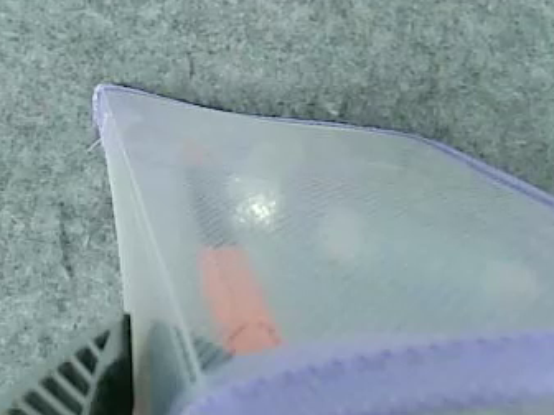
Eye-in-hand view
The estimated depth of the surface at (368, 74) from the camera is 305 millimetres.
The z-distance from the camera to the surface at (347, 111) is 301 millimetres.
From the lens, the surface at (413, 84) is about 308 millimetres away.
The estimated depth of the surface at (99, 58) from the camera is 283 millimetres.
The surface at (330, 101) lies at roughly 300 millimetres from the camera.
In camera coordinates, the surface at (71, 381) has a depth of 118 millimetres.
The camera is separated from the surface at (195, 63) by 291 millimetres.
